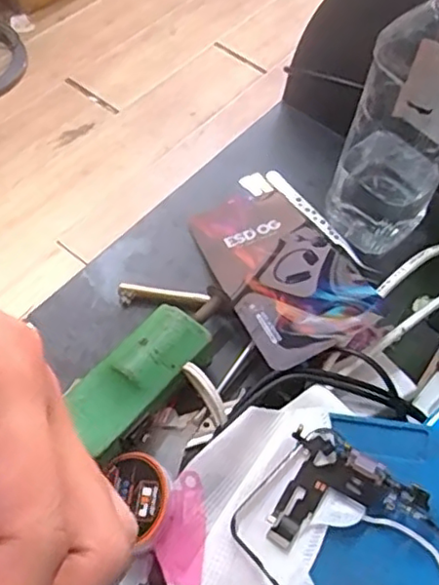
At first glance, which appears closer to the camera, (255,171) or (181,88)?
(255,171)

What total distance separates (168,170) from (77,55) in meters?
0.441

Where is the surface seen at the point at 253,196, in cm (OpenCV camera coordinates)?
(2.5, -7.1, 46.4)

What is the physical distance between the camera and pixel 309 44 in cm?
46.8

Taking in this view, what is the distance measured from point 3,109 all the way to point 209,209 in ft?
4.447

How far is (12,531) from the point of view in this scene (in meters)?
0.135

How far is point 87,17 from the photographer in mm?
1820

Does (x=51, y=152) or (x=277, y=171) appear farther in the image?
(x=51, y=152)

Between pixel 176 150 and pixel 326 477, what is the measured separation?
1.390 m

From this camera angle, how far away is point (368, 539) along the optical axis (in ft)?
0.961

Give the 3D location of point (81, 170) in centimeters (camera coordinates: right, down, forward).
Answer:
(-34.8, -30.8, 157.1)

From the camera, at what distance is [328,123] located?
1.631ft

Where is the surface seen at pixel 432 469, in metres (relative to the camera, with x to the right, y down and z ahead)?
(0.101, 0.084, 0.300)

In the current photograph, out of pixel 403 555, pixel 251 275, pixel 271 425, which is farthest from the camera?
pixel 251 275

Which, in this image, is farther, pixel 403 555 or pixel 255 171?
pixel 255 171

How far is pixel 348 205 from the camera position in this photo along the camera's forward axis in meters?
0.445

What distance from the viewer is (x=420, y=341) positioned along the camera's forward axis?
1.337 feet

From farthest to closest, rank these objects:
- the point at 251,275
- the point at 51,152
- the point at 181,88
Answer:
the point at 181,88 > the point at 51,152 > the point at 251,275

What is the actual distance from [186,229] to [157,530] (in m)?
0.210

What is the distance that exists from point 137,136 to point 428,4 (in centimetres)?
142.0

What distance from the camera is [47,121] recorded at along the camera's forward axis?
1.602 meters

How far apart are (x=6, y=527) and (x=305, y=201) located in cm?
35.8

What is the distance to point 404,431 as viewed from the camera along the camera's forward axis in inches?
12.26
